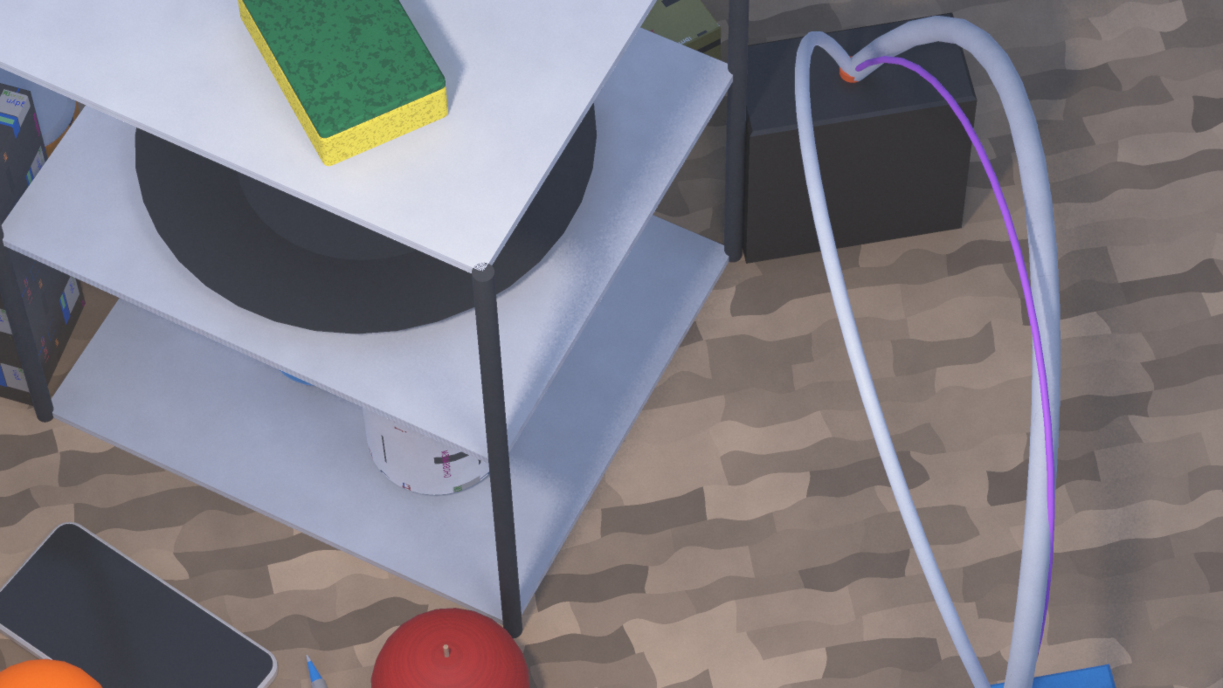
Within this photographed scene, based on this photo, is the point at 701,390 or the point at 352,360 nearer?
the point at 352,360

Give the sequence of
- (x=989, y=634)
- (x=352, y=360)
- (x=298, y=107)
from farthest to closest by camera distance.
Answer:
(x=989, y=634), (x=352, y=360), (x=298, y=107)

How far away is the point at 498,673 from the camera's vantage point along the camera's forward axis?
6.488ft

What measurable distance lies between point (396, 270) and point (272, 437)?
207mm

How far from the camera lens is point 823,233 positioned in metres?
1.853

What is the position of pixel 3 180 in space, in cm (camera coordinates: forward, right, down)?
(198.7, -31.7, -8.5)

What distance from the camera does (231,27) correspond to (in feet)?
5.967

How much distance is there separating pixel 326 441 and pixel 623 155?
0.845 feet

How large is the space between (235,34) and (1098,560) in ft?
1.916

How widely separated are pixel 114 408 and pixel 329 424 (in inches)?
4.81

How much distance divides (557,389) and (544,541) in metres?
0.096

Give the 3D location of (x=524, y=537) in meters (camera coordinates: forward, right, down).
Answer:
(2.089, -0.048, 0.106)

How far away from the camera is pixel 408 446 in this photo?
2.054 metres

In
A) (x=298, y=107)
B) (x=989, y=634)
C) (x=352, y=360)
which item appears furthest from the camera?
(x=989, y=634)

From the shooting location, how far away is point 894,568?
2083mm

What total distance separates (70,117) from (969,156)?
0.499 meters

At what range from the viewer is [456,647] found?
1977mm

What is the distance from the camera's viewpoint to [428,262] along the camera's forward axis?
1.956 metres

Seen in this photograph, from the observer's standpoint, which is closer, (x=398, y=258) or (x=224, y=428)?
(x=398, y=258)

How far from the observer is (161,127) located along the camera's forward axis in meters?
1.790

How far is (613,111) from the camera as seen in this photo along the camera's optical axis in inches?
79.18

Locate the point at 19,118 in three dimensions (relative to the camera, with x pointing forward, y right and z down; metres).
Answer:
(1.985, -0.309, -0.118)
